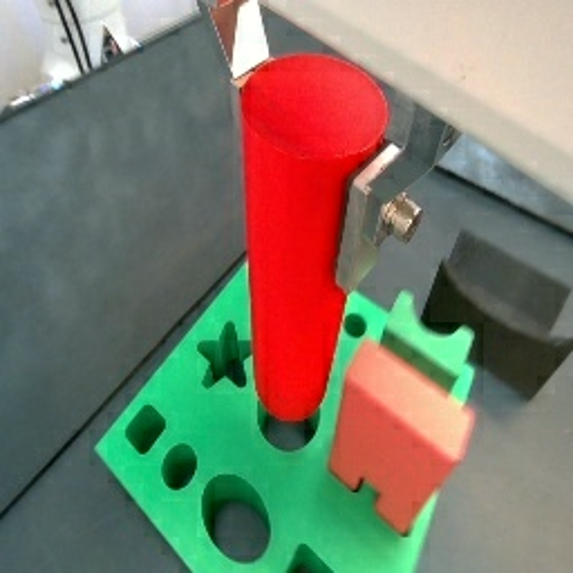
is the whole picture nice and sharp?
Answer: no, it's a bit soft and some parts look blurry, like the dark piece on the right.
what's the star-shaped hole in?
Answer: the green board
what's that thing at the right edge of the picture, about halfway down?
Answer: it's a dark grey or black block with a curved cutout.
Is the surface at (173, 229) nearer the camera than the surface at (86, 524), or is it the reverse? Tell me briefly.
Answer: It's the surface at (86, 524).
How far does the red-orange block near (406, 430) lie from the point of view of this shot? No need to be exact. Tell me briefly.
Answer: 7 inches from the camera.
